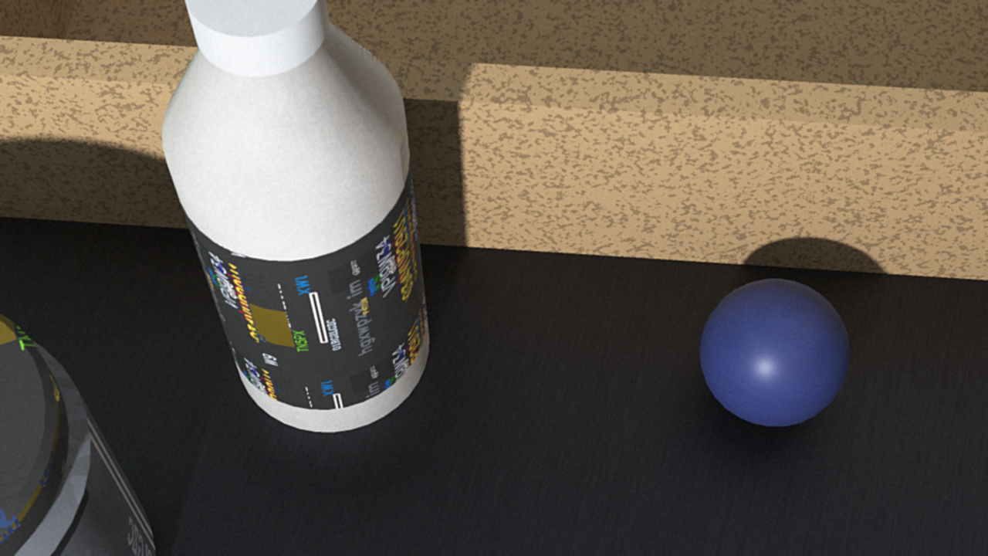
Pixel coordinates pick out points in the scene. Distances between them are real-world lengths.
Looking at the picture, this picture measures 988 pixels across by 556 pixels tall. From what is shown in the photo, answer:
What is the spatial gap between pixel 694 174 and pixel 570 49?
0.101 m

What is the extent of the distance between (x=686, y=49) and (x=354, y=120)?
7.92 inches

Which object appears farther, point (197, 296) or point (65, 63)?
point (197, 296)

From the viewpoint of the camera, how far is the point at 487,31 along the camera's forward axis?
523mm

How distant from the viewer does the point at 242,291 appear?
0.383m

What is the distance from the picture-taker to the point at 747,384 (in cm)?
41.7

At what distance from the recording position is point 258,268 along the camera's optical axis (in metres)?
0.369

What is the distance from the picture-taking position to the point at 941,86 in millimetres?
507

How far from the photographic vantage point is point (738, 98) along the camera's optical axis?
41.5 centimetres

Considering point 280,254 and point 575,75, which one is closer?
point 280,254

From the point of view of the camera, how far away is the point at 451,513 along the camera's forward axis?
432 mm

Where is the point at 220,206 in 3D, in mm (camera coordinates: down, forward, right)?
(-17, 351, -64)

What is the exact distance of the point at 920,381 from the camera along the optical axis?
453mm

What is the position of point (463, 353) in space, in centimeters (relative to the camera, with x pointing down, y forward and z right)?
(2.3, 46.0, -0.9)

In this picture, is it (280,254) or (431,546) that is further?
(431,546)

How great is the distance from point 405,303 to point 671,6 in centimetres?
17.7

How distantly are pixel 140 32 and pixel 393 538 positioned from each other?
21.0cm
